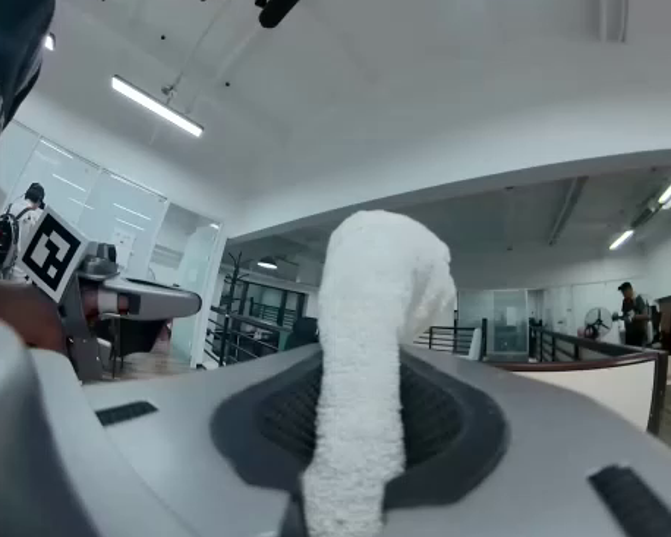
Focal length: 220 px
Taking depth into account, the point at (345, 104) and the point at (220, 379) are 2.86 m apart.
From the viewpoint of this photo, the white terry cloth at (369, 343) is 0.10 m away.
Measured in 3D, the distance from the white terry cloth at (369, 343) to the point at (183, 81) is 3.62 m.
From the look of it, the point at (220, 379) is 0.07 m from the camera.
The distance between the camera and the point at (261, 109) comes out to 2.36 m.
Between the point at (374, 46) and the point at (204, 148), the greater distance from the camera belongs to the point at (204, 148).
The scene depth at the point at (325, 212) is 2.08 m.
